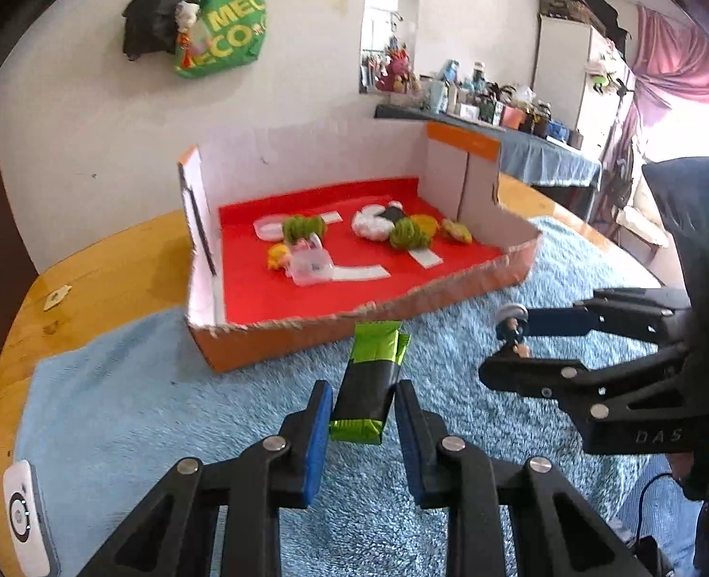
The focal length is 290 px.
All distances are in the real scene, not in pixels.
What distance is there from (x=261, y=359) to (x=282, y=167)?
223mm

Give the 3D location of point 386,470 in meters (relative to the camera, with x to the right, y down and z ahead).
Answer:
(0.016, 0.094, 0.130)

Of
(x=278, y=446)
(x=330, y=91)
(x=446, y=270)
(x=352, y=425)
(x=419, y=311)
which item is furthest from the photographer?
(x=330, y=91)

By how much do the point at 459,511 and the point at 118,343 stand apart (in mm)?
255

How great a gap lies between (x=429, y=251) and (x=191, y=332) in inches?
8.53

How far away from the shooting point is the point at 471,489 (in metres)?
0.05

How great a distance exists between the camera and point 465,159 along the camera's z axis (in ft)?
0.94

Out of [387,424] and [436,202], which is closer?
[387,424]

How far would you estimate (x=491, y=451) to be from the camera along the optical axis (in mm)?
135

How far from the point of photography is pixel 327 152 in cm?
31.3

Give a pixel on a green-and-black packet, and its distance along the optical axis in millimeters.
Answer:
(369, 380), 116 millimeters

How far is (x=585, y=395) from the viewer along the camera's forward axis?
82 mm

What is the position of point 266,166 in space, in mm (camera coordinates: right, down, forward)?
(-97, -137, 295)

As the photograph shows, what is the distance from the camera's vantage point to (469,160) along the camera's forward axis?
0.28 meters

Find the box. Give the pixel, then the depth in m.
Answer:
(314,327), 0.157 m

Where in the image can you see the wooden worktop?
[99,280]

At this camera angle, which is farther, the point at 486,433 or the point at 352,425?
the point at 486,433

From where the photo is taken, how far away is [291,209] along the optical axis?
1.088 ft

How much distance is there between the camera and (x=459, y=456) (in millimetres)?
66

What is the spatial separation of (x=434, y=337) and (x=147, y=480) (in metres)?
0.21
